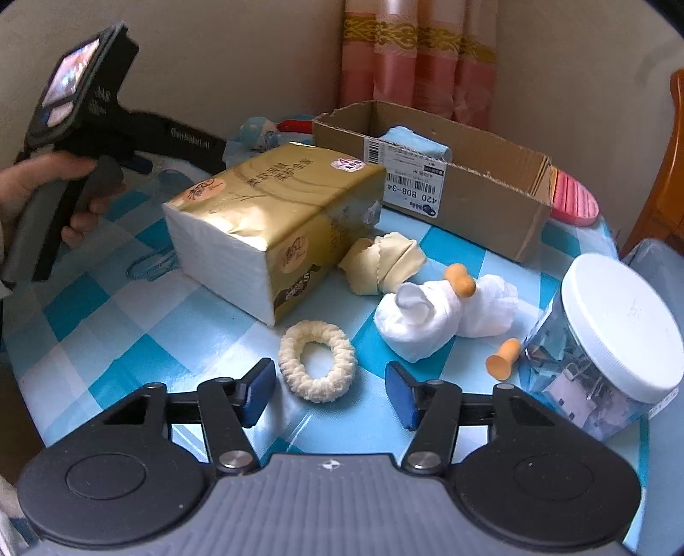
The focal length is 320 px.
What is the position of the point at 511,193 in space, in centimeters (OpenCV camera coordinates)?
(13.8, -7.7, 20.8)

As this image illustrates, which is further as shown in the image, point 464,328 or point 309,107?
point 309,107

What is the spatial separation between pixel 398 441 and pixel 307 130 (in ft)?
1.464

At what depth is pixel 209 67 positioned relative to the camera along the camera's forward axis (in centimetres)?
33.0

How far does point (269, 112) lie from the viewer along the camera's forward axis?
47.6 cm

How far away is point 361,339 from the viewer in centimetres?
18.5

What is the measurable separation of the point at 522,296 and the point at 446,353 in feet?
0.309

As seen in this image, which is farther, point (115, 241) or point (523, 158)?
point (523, 158)

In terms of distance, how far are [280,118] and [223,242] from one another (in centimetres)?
45.1

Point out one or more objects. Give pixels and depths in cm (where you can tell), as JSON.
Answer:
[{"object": "desk", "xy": [128, 316], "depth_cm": 18.8}, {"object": "box", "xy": [483, 201], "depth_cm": 22.8}, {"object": "folded blue cloth", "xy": [411, 144]}, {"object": "scrunchie", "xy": [318, 361], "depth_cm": 17.3}, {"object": "yellow cloth", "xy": [383, 260], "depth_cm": 18.4}, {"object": "tissue pack", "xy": [273, 223], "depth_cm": 16.1}]

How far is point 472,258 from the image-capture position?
24.5 centimetres

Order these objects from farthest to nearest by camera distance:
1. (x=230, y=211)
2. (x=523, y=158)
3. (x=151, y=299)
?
(x=523, y=158), (x=151, y=299), (x=230, y=211)

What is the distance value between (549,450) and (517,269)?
22.7cm

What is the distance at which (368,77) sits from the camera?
537mm

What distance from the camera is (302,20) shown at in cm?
40.8

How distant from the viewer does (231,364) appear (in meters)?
0.170

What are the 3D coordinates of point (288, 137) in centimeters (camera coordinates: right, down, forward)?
(-6.4, -23.2, 43.0)

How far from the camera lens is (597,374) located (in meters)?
0.107
